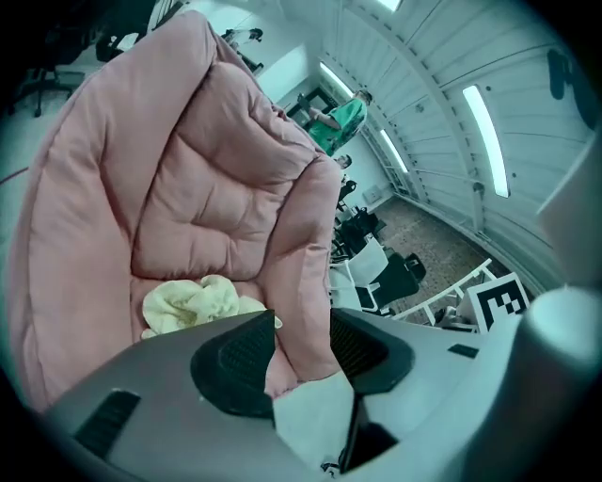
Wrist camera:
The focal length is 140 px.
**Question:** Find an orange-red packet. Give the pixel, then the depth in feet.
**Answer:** I can't see the orange-red packet here.

